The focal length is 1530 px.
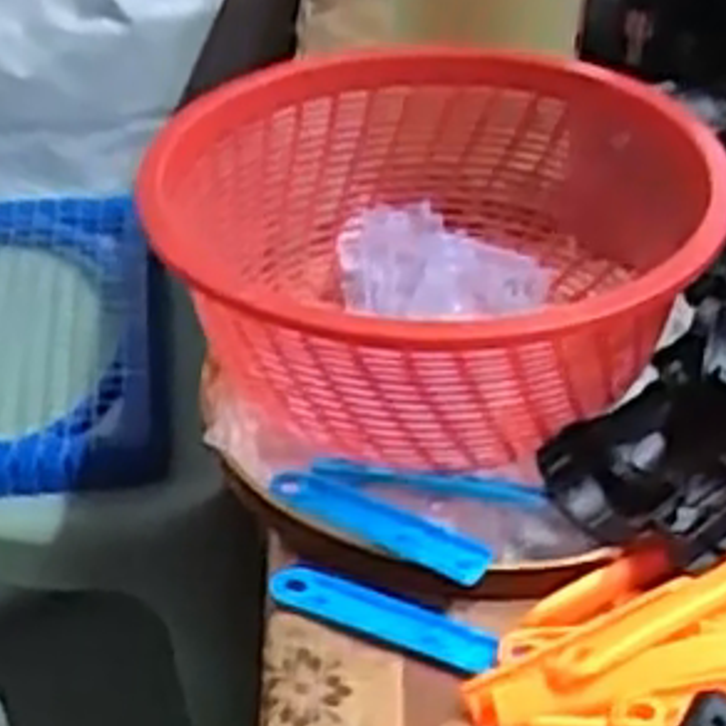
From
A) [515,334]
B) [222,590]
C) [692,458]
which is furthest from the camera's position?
[222,590]

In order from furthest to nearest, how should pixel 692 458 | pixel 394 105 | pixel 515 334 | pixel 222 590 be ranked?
pixel 222 590
pixel 394 105
pixel 692 458
pixel 515 334

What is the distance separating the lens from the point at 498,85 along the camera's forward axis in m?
0.55

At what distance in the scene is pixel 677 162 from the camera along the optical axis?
0.55 m

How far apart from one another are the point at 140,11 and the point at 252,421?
69.9cm

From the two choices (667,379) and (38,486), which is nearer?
(667,379)

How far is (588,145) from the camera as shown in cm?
56.9

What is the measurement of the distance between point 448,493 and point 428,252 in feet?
0.40

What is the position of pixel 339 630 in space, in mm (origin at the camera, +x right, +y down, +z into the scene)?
(-7, 78, 441)

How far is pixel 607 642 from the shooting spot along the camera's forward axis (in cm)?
41.3

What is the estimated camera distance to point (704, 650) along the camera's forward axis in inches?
16.04

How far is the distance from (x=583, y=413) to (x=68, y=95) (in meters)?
0.81

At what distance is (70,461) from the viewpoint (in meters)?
0.97

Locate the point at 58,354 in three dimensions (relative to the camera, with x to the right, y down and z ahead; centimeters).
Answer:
(-23.0, -0.6, 116.3)

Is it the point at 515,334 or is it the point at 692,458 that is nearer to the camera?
the point at 515,334

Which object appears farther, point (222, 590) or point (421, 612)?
point (222, 590)

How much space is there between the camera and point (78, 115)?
1193 mm

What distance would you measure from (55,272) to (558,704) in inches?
32.61

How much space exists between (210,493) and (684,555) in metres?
0.50

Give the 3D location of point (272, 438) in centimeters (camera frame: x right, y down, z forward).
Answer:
(-2.9, 2.5, 49.8)

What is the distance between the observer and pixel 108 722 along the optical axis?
1268 mm

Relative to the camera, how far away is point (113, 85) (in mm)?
1173

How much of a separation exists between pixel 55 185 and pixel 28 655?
0.39 m
